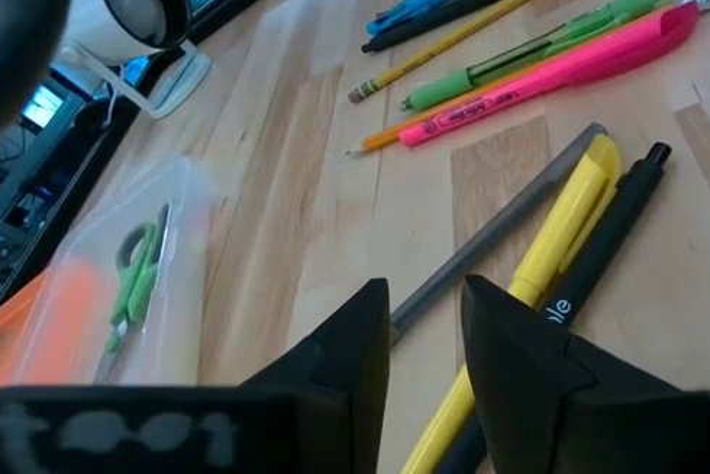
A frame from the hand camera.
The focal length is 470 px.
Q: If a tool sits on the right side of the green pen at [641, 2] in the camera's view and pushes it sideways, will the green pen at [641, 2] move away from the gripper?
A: No.
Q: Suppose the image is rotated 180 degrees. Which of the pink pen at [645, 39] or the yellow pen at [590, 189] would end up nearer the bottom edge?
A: The pink pen.
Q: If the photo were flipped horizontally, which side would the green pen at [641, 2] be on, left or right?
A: Left.
